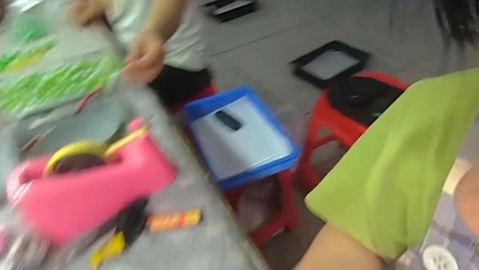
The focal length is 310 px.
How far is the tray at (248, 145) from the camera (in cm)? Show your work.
Endpoints: (220, 92), (263, 178)
True size ≈ 28.9 cm
Size in pixels = sqrt((263 - 220)^2 + (178 - 92)^2) = 96 px
Distance from the camera = focal length * true size / size in pixels = 310 * 28.9 / 96 = 93.3 cm
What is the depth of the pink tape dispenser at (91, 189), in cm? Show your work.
Endpoints: (20, 214), (156, 146)
True size ≈ 22.0 cm
Size in pixels = sqrt((156 - 20)^2 + (214 - 146)^2) = 152 px
Distance from the camera = focal length * true size / size in pixels = 310 * 22.0 / 152 = 44.9 cm
